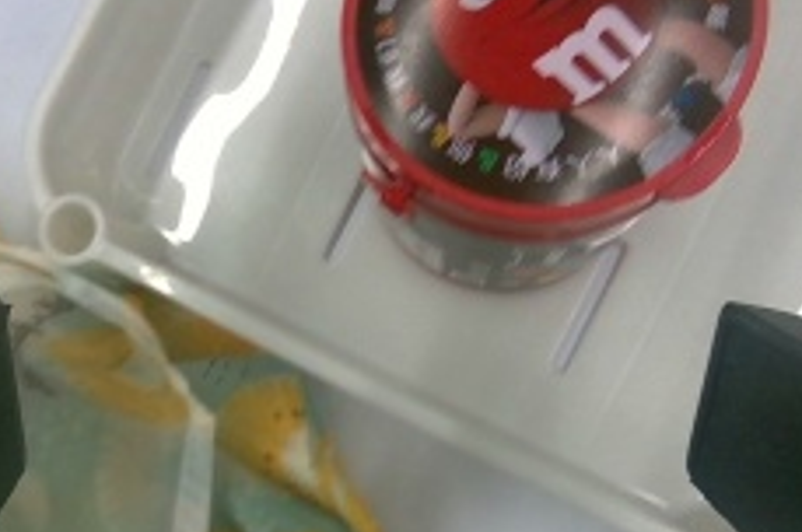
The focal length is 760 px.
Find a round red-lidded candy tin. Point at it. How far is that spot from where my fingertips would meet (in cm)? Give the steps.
Where the fingertips would meet: at (372, 370), depth ≈ 11.2 cm
Round red-lidded candy tin: at (555, 54), depth ≈ 11.5 cm
Ahead = object depth − fingertip depth = 11.5 − 11.2 = 0.3 cm
Right of the fingertips ≈ 2.8 cm
Down from the fingertips ≈ -4.8 cm
Total distance = √(ahead² + right² + down²) = √(0.3² + 2.8² + (-4.8)²) = 5.6 cm
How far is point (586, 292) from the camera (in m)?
0.188
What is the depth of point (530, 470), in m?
0.154
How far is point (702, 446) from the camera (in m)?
0.093
